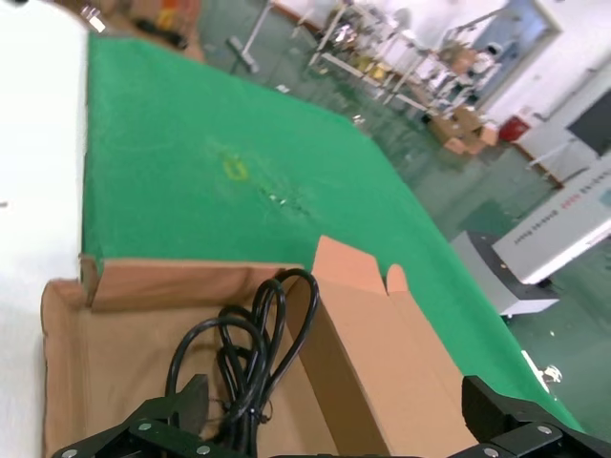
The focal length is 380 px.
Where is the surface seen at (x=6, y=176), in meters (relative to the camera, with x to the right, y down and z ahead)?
(-0.260, -0.047, 0.320)

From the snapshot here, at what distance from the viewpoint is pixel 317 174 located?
61.4 cm

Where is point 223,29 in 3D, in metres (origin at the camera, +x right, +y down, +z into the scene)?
(-0.806, -1.949, 3.575)

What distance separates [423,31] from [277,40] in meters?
1.904

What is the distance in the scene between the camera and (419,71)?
488.7 centimetres

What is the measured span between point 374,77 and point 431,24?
104.3 centimetres

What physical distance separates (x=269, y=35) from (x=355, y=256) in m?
4.360

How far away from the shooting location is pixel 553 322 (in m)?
2.701

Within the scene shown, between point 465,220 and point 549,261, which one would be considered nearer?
point 549,261

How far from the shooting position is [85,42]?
532mm

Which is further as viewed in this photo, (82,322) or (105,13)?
(105,13)

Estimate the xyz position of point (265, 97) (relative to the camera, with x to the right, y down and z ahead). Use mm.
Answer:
(-80, -256, 717)

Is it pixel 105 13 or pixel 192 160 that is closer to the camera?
pixel 192 160

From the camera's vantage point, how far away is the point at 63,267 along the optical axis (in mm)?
291

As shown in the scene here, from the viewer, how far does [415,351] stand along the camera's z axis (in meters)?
0.435

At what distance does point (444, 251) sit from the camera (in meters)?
0.664

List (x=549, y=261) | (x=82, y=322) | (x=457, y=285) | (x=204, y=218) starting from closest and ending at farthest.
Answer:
(x=82, y=322) → (x=204, y=218) → (x=457, y=285) → (x=549, y=261)

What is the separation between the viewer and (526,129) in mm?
6129

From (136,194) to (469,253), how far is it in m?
2.102

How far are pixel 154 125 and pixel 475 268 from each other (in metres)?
2.037

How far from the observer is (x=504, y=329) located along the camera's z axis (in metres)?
0.573

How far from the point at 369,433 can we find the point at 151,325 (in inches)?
7.38

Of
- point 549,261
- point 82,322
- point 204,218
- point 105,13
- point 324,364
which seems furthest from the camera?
point 549,261
